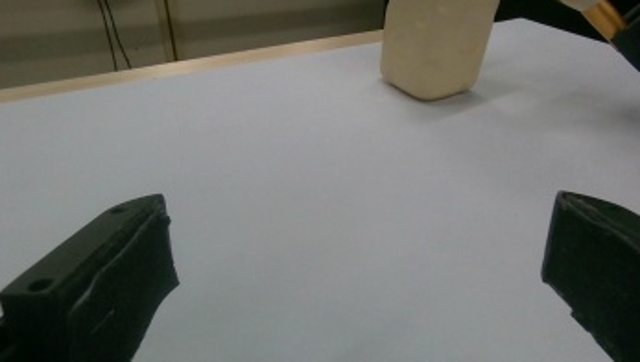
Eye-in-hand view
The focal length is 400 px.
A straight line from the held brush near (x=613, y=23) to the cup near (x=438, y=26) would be 14.7 centimetres long.
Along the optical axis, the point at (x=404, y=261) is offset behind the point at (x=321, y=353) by 4.6 centimetres.
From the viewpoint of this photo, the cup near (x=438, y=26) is 34.7 centimetres away.
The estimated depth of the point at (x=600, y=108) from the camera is 40.2 centimetres.
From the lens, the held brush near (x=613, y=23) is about 33.9 centimetres away.
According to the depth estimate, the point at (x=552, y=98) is 41.4 centimetres from the camera.
